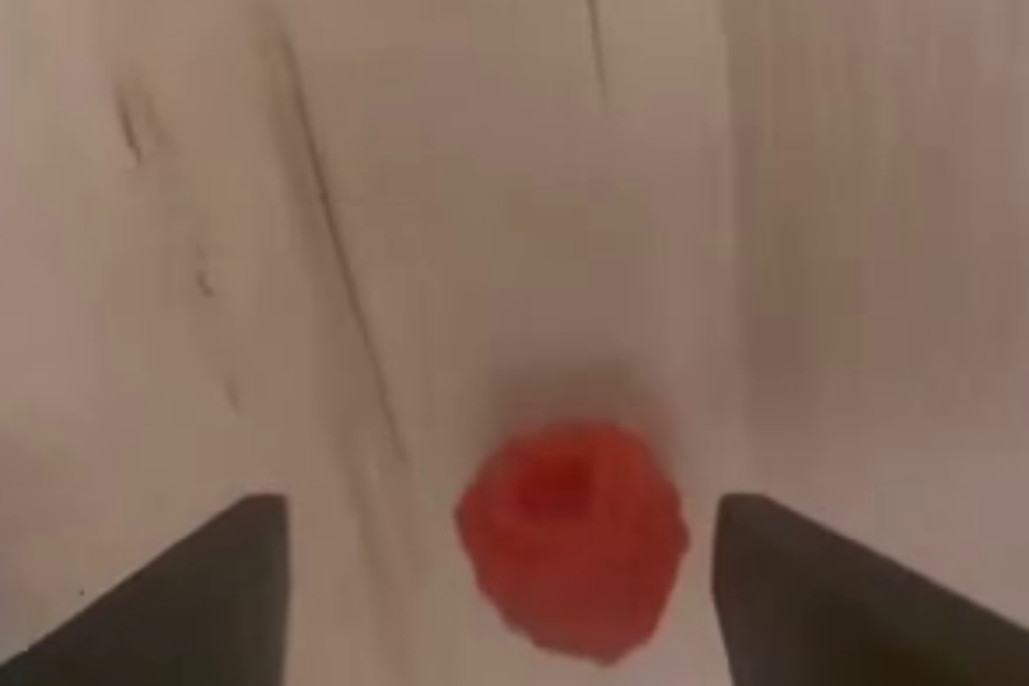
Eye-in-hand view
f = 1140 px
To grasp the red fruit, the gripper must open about 2 centimeters.
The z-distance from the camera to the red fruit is 12 centimeters.
